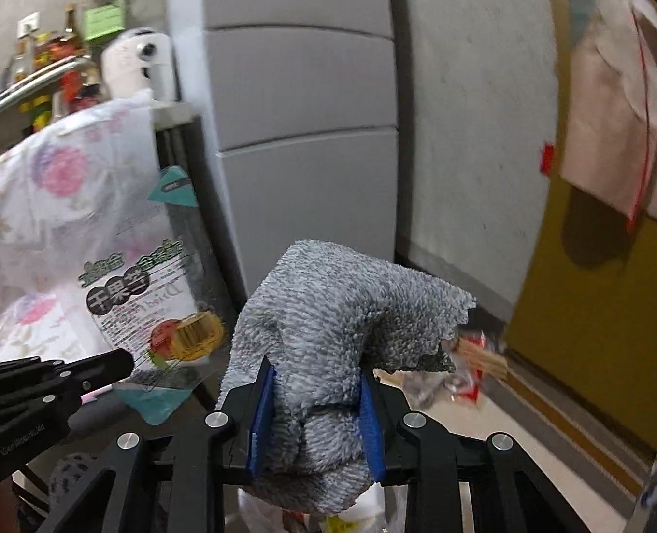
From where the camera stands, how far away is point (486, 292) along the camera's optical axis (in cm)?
80.0

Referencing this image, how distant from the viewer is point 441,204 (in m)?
0.841

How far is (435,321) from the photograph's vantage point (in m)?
0.136

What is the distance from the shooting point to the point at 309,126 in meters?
0.611

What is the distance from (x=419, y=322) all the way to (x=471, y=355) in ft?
2.548

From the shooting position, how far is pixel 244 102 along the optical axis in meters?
0.507

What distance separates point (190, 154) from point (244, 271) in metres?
0.330

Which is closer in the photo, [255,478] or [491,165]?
[255,478]

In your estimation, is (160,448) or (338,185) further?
(338,185)

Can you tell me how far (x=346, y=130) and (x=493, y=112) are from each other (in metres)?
0.379

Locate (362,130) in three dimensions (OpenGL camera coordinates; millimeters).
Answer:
(89, 347, -697)

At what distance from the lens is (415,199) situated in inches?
36.37

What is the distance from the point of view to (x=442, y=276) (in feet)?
3.073

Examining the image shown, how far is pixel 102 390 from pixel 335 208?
64.4 centimetres

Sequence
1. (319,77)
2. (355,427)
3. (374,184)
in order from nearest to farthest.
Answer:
(355,427)
(319,77)
(374,184)

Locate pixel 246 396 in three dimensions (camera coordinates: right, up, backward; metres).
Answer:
(-0.026, -0.041, -0.086)

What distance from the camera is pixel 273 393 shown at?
96 mm

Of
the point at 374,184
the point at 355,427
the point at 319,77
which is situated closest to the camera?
the point at 355,427

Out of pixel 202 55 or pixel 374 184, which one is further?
pixel 374 184

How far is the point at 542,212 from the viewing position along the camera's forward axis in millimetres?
573

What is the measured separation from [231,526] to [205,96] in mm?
898

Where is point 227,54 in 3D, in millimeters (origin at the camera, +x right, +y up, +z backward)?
(-185, 412, -439)

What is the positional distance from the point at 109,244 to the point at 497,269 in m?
0.955
